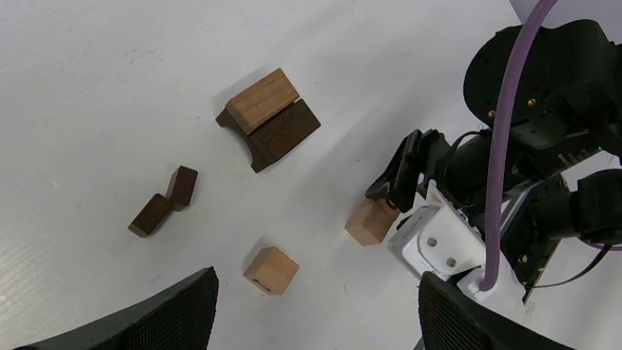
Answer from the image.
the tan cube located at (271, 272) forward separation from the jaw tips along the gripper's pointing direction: 0.107 m
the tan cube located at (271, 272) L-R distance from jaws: 0.045 m to the left
